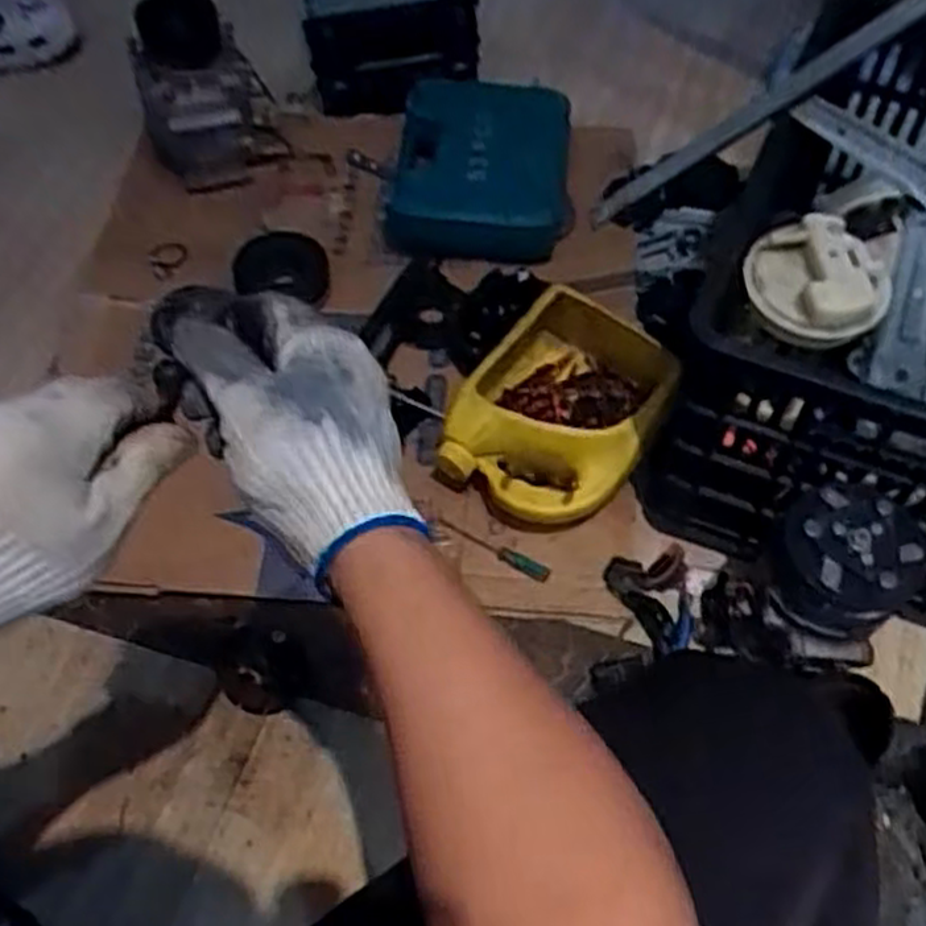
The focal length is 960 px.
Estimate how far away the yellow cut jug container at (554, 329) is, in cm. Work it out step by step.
Endpoints: (614, 315), (499, 512)
Real span ≈ 22.5 cm
Span in pixels = √((614 - 499)² + (512 - 315)²) = 228 px
Depth = focal length × real span / span in pixels = 960 × 22.5 / 228 = 94.7 cm
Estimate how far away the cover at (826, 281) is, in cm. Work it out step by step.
Endpoints: (742, 279), (891, 279)
Real span ≈ 12.5 cm
Span in pixels = 891 - 742 = 149 px
Depth = focal length × real span / span in pixels = 960 × 12.5 / 149 = 80.5 cm
